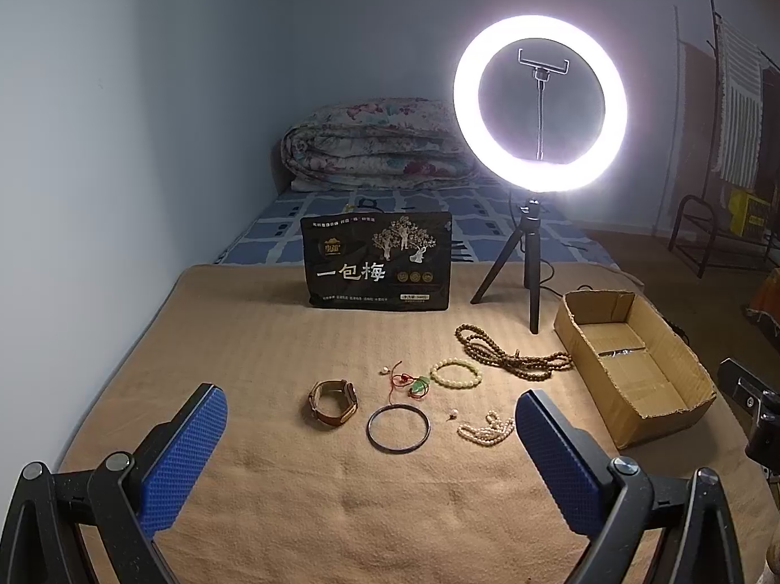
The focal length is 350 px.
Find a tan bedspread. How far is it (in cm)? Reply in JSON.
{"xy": [449, 539], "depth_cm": 25.5}
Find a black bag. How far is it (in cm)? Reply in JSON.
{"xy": [361, 261], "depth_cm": 56.4}
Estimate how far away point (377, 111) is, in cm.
109.6
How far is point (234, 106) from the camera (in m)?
0.825
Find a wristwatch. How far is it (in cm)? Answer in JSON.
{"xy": [336, 386], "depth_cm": 42.2}
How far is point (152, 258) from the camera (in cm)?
56.4
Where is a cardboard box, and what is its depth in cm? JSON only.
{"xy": [650, 388], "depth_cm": 36.3}
